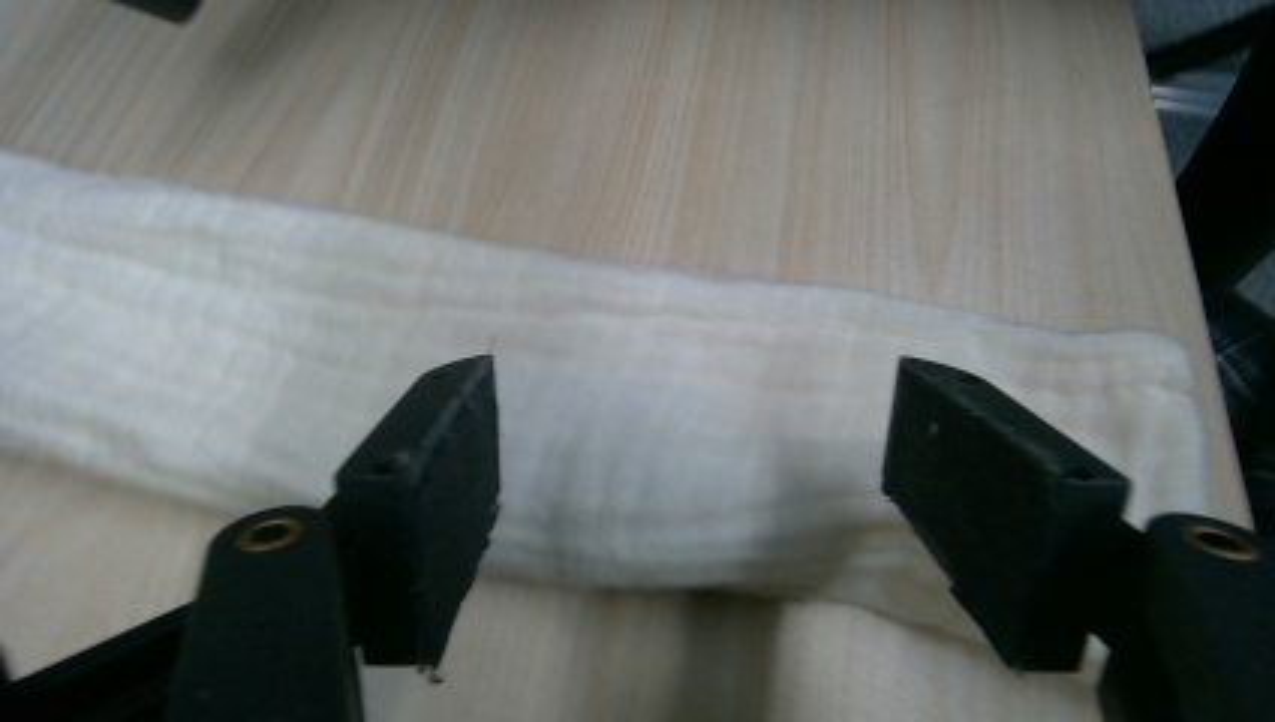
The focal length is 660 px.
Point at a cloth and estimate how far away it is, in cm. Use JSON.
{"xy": [224, 323], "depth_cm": 15.7}
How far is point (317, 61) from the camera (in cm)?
19.7
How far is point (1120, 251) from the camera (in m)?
0.168
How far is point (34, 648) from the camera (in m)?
0.126
